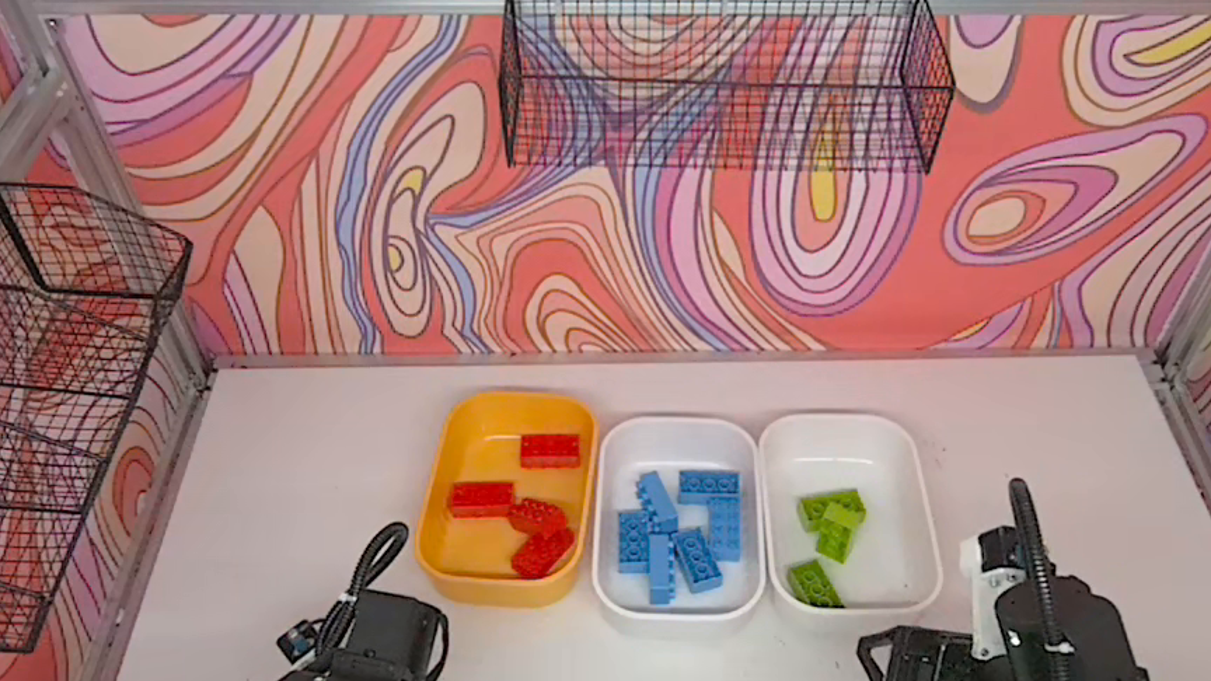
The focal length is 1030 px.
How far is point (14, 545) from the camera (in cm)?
76.7
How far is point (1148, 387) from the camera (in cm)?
123.7
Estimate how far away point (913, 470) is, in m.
1.061
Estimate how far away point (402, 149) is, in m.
1.080
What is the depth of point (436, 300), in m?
1.224
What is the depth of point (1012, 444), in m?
1.167
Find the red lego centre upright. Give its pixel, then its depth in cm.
(533, 451), 111.9 cm
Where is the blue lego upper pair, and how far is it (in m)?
(658, 502), 1.078 m
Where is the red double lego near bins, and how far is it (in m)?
(468, 500), 1.082 m
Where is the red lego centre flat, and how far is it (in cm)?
(545, 538), 103.5 cm
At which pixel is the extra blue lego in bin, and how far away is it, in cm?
(728, 516), 107.8 cm
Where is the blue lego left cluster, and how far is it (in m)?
(632, 531), 1.050 m
